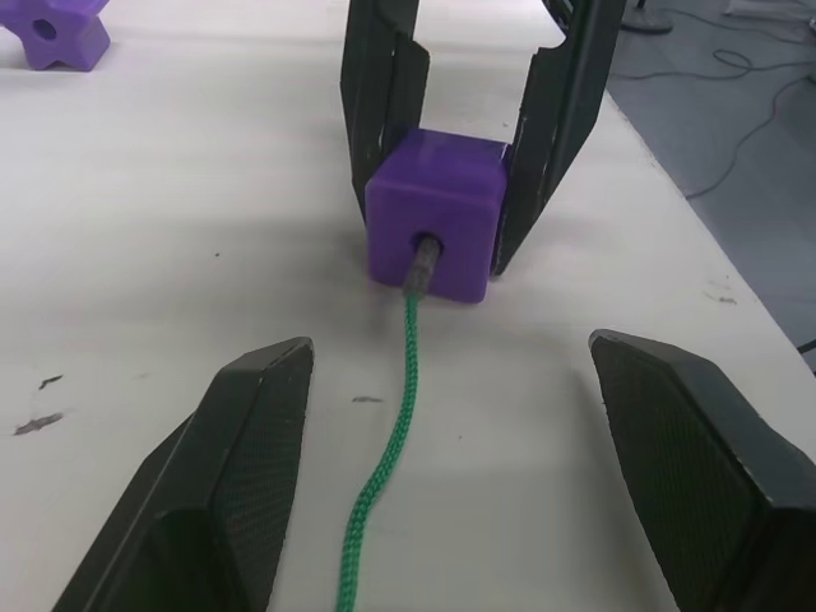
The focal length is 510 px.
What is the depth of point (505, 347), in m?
0.115
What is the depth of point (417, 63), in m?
0.121
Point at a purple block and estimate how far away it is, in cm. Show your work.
Position in the image: (440, 184)
Edge pixels: (366, 200), (496, 225)
Size in pixels = √((496 - 366)² + (225 - 200)²) = 132 px
Real size ≈ 2.8 cm
Distance = focal length × real size / size in pixels = 510 × 2.8 / 132 = 10.8 cm
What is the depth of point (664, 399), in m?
0.070
